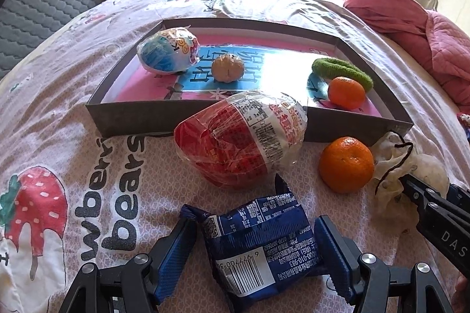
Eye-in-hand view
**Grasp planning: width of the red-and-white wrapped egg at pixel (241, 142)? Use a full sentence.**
The real-world width of the red-and-white wrapped egg at pixel (241, 142) is close to 4.6 cm.

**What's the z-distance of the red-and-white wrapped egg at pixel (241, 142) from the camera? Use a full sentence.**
Relative to the camera, the red-and-white wrapped egg at pixel (241, 142) sits at a depth of 9.7 cm.

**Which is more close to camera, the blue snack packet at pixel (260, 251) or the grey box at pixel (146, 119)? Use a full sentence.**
Of the blue snack packet at pixel (260, 251) and the grey box at pixel (146, 119), the lower depth value goes to the blue snack packet.

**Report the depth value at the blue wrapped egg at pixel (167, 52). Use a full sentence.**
Relative to the camera, the blue wrapped egg at pixel (167, 52) sits at a depth of 15.0 cm.

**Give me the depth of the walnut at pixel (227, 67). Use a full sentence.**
The estimated depth of the walnut at pixel (227, 67) from the camera is 17.0 cm.

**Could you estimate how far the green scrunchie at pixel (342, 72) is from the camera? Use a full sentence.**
The distance between the lens and the green scrunchie at pixel (342, 72) is 19.1 cm.

